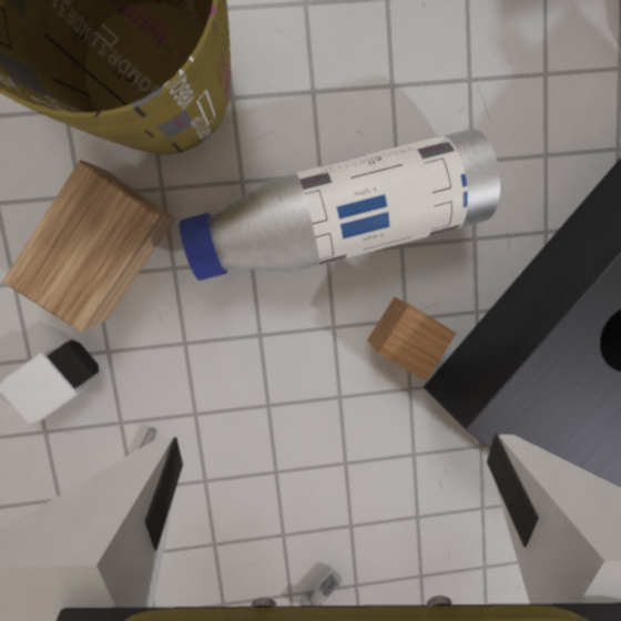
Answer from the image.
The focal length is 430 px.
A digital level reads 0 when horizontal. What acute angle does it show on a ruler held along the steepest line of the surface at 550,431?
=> 0 deg
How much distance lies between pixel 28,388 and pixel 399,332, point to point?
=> 18.9 cm
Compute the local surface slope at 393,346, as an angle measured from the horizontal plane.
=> 0 deg
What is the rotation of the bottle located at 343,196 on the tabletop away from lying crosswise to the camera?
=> 14 deg
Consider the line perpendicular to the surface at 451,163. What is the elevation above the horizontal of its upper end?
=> 70 deg
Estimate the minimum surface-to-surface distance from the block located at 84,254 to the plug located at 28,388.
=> 1.7 cm
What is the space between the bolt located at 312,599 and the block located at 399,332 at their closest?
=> 13.3 cm
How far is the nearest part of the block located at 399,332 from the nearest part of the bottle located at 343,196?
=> 2.9 cm
